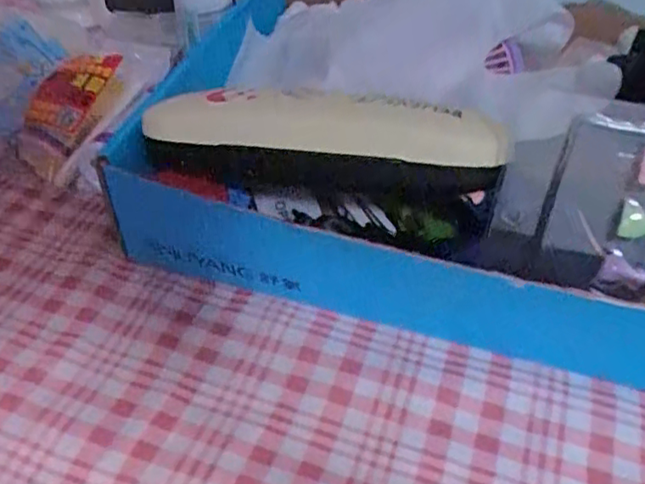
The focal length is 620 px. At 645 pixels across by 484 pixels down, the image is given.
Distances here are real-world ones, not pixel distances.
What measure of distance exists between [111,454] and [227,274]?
88 mm

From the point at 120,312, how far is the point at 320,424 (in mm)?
103

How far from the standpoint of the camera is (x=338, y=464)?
0.738 ft

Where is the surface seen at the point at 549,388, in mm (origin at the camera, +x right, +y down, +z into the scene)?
(90, 58, 248)

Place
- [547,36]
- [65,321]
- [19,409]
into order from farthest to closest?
[547,36]
[65,321]
[19,409]

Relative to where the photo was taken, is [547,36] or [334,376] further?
[547,36]

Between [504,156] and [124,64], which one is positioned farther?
[124,64]

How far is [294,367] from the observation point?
0.254 m

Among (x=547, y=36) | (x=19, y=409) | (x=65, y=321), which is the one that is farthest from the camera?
(x=547, y=36)

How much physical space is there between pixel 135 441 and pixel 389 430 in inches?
3.72

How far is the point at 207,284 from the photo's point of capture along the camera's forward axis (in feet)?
0.920

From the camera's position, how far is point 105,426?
0.232 m

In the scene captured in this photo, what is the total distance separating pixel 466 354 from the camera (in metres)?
0.260

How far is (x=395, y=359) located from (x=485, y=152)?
0.298 ft

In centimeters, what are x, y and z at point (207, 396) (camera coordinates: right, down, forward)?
(-4.5, 6.1, 24.5)

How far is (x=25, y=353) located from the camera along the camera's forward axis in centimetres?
25.6

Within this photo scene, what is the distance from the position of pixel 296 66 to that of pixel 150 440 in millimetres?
196

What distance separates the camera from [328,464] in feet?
0.737

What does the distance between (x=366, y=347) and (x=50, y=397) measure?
0.414 ft

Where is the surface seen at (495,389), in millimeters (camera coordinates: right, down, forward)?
(69, 59, 247)

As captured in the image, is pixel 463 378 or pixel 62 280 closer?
pixel 463 378

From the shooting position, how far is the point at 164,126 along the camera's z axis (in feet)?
0.832

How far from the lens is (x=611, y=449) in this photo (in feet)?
0.758
